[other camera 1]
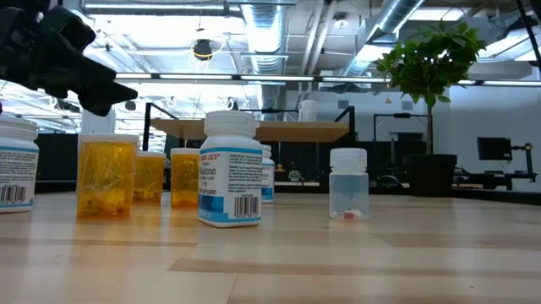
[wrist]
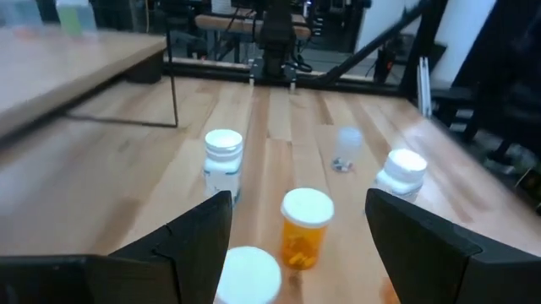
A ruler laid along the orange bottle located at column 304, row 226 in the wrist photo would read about 76 mm.
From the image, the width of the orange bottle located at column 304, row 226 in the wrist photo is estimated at 37 mm.
